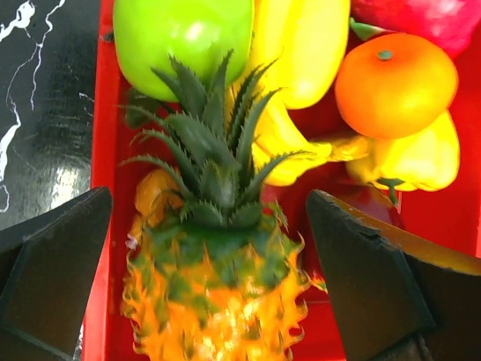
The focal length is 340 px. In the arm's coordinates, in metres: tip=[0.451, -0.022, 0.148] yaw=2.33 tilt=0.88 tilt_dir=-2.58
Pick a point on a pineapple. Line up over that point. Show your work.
Pineapple: pixel (215, 281)
Spot straight below the gripper: (198, 190)
Error right in the picture ≈ 0.005 m
Error up in the picture ≈ -0.041 m
Picture right, in the arm's axes = (cos(yaw), sin(yaw)) = (cos(2.33), sin(2.33)) = (-0.688, 0.725)
Picture up, in the arm's axes = (-sin(yaw), cos(yaw)) = (-0.725, -0.688)
Move = error right · picture right + error up · picture up = 0.005 · (-0.688, 0.725) + (-0.041) · (-0.725, -0.688) = (0.026, 0.032) m
Goal = tip + move = (0.451, -0.022) + (0.026, 0.032) = (0.477, 0.010) m
Distance to move = √(0.026² + 0.032²) = 0.041 m
Already lined up (within 0.02 m)? 0.041 ≥ 0.02, so no
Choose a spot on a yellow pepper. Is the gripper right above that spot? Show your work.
Yellow pepper: pixel (420, 160)
Spot straight below the gripper: (198, 190)
Error right in the picture ≈ 0.171 m
Error up in the picture ≈ 0.014 m
Picture right, in the arm's axes = (cos(yaw), sin(yaw)) = (cos(2.33), sin(2.33)) = (-0.688, 0.725)
Picture up, in the arm's axes = (-sin(yaw), cos(yaw)) = (-0.725, -0.688)
Move = error right · picture right + error up · picture up = 0.171 · (-0.688, 0.725) + 0.014 · (-0.725, -0.688) = (-0.128, 0.114) m
Goal = tip + move = (0.451, -0.022) + (-0.128, 0.114) = (0.323, 0.092) m
Distance to move = √((-0.128)² + 0.114²) = 0.171 m
Lined up (within 0.02 m)? 0.171 ≥ 0.02, so no
